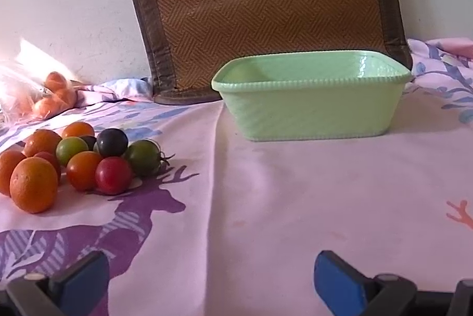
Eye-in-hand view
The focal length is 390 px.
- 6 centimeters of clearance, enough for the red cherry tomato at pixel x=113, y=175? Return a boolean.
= true
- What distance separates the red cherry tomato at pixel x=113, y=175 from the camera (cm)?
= 27.5
